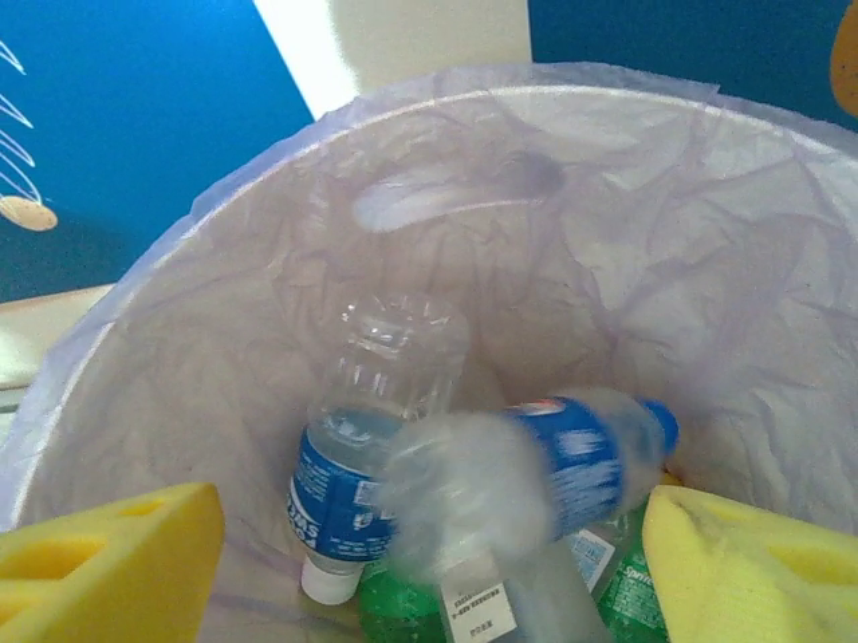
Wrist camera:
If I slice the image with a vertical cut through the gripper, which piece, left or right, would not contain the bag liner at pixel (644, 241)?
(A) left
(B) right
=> (A)
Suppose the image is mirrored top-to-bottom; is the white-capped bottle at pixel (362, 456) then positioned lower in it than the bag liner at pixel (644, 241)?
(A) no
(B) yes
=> (A)
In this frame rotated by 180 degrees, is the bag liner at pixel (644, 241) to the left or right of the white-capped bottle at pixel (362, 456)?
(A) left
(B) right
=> (A)
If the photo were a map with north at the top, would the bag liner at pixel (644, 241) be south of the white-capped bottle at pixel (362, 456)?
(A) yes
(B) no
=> (B)
